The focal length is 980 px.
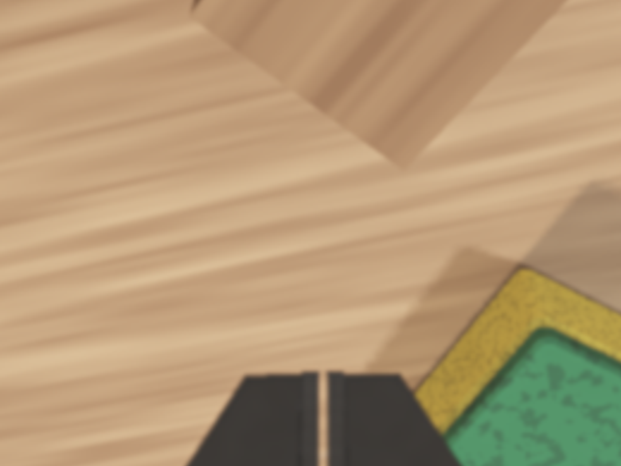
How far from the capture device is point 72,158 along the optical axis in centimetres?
21.9

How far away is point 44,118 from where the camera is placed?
214 mm

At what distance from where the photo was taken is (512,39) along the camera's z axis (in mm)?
157

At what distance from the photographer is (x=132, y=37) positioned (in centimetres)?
20.4

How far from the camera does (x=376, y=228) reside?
0.229 metres

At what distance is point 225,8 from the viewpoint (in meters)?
0.154

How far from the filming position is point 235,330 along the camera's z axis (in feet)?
0.807

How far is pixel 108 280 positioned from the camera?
0.779 ft

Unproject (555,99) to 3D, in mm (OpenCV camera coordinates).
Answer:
(53, -29, 212)

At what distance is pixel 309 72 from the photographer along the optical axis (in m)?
0.160
